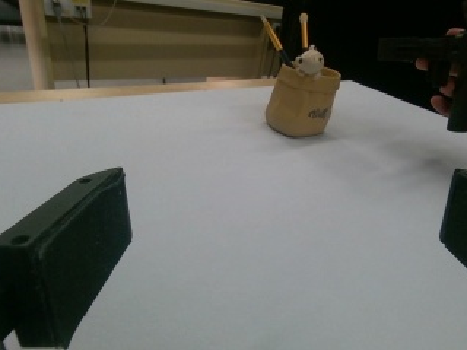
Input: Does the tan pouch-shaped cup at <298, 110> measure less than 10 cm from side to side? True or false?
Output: True.
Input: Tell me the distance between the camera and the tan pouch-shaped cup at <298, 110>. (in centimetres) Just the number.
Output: 37.5
